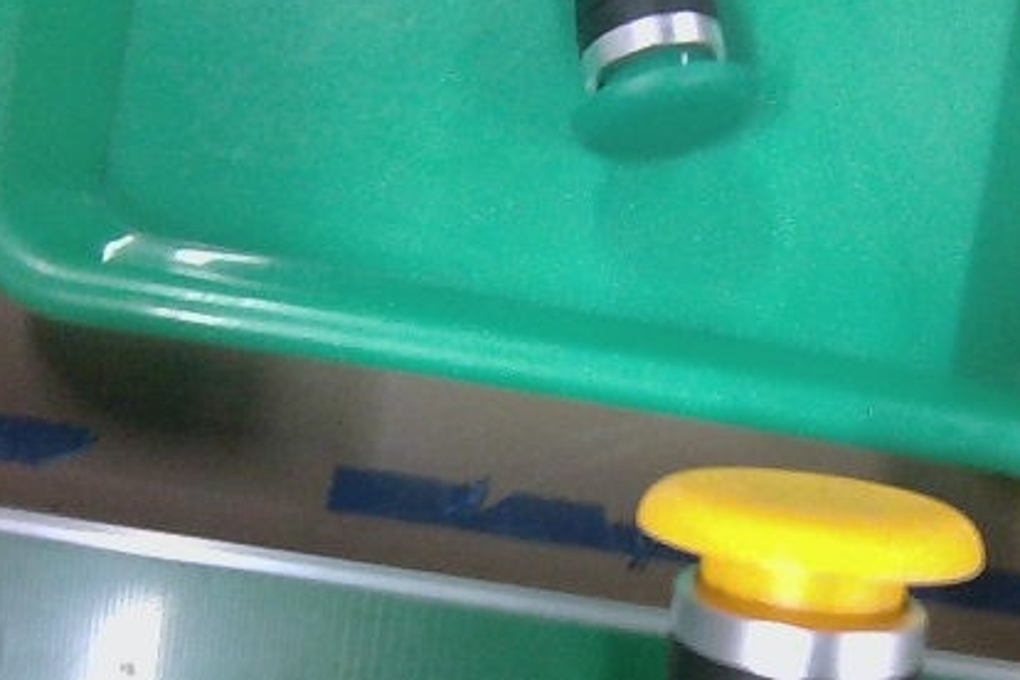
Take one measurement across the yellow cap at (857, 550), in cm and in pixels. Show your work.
Physical size: about 4.1 cm
Edge pixels: (644, 531), (980, 561)
Size in the image = sqrt((980 - 644)^2 + (561 - 531)^2) = 337 px
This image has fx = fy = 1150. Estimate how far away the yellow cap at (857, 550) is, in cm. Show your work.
Depth = focal length * physical size / size in the image = 1150 * 4.1 / 337 = 14.0 cm
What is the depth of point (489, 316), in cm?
23.4
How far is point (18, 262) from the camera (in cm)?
21.7
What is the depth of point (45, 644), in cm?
17.5
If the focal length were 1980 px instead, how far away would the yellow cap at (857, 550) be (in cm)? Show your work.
Depth = focal length * physical size / size in the image = 1980 * 4.1 / 337 = 24.1 cm
